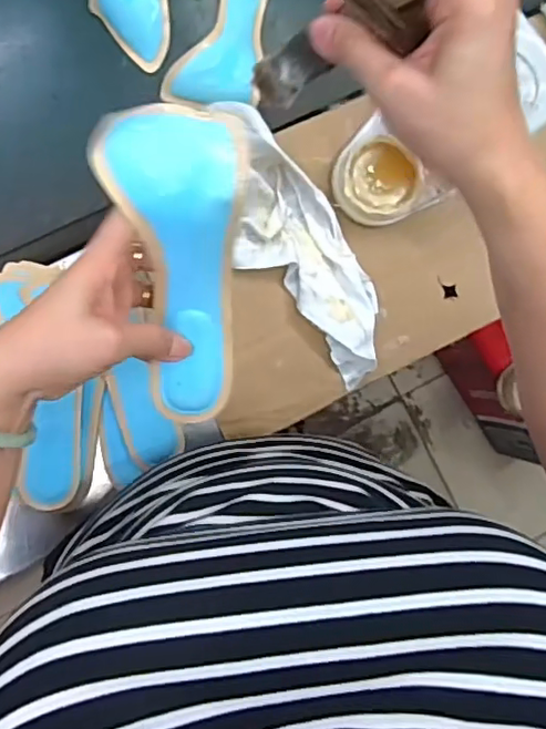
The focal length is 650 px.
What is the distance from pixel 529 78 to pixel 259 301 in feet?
0.973

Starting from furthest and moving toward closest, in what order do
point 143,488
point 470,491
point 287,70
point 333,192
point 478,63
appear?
1. point 470,491
2. point 333,192
3. point 143,488
4. point 287,70
5. point 478,63

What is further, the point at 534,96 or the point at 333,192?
the point at 333,192

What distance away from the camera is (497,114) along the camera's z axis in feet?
0.908

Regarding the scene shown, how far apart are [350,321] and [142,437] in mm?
210

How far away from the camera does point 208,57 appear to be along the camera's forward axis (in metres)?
0.602

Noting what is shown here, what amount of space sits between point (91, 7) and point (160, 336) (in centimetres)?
40.7

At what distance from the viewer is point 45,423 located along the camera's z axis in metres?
0.550

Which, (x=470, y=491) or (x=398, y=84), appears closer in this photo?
(x=398, y=84)

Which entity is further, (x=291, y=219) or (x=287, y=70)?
(x=291, y=219)

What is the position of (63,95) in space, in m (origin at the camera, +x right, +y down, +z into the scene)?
(-0.202, -0.259, 0.589)

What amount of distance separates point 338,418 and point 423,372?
8.19 inches

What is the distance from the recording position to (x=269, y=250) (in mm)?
576

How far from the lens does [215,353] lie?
1.302 ft

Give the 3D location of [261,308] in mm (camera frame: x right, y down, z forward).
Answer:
(-11, -53, 595)

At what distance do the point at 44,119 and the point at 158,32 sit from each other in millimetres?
137

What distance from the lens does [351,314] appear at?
0.579 meters

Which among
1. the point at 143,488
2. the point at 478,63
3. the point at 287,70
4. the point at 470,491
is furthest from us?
the point at 470,491

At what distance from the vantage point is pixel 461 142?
28.0 cm

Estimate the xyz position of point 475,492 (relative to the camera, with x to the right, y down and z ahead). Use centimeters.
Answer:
(42.5, 26.2, 142.2)

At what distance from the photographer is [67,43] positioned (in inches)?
23.25

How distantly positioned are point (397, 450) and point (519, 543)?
1157 millimetres

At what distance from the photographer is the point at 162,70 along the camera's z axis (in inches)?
23.63
